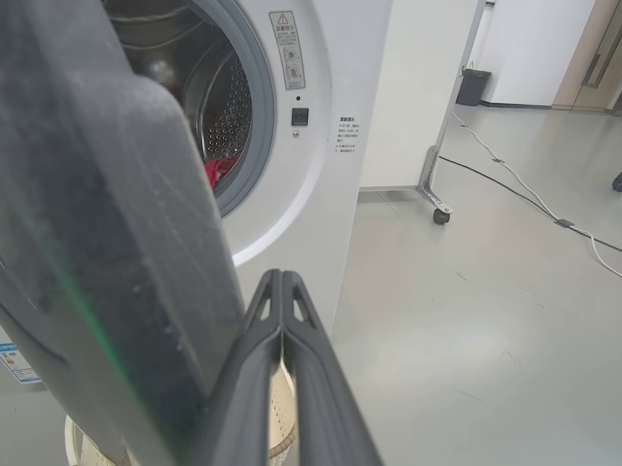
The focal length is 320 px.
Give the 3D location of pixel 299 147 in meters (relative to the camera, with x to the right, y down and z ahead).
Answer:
(-0.015, -0.114, 0.425)

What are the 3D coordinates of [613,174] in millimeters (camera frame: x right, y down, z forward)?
(1612, -313, 1746)

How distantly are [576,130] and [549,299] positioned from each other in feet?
7.832

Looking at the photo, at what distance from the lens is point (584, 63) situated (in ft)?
9.183

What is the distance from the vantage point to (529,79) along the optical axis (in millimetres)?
2848

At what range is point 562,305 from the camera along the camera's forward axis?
2.765 feet

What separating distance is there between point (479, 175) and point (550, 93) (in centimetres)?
213.4

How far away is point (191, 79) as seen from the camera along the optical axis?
2.075 ft

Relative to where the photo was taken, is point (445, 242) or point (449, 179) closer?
point (445, 242)

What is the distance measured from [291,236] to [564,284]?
0.873 meters

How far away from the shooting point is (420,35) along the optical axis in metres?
0.939

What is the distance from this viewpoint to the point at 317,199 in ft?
1.514

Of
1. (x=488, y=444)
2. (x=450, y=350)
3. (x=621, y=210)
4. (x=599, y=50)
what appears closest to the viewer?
(x=488, y=444)

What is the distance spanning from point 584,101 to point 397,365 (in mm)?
3616

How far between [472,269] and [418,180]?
426 mm

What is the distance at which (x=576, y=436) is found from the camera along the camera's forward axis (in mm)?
552

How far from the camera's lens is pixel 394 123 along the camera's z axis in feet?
3.530

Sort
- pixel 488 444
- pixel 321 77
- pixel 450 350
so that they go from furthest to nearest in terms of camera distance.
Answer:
pixel 450 350 > pixel 488 444 > pixel 321 77

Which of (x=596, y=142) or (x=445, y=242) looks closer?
(x=445, y=242)

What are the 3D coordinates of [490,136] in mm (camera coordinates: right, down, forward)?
(1161, -628, 2144)

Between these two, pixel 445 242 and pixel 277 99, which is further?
pixel 445 242

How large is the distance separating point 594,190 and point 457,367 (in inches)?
56.13

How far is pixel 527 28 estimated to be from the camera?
261.7 cm
